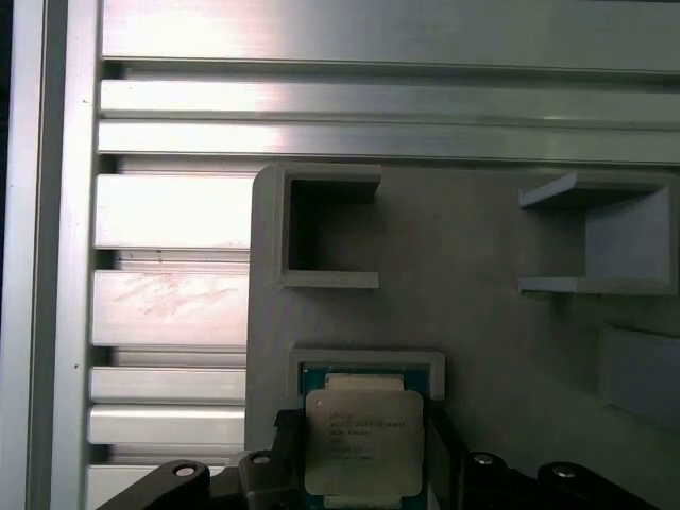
Seen from the camera, the surface at (435, 374) lies at a depth of 0.154 meters.
The Euclidean distance from the surface at (231, 421) to the surface at (401, 168) measures 0.124 meters.
The depth of the surface at (460, 98) is 0.179 meters.
Measured in 3D, the distance from the surface at (296, 20) to the surface at (220, 444) is 0.180 meters.
The scene depth at the surface at (231, 421) is 0.172 meters.
A straight line from the surface at (435, 374) to the surface at (452, 156) would be 0.089 meters long.
The surface at (401, 168) is at a depth of 0.171 meters.
The z-distance from the camera to the surface at (220, 444) is 0.172 meters.
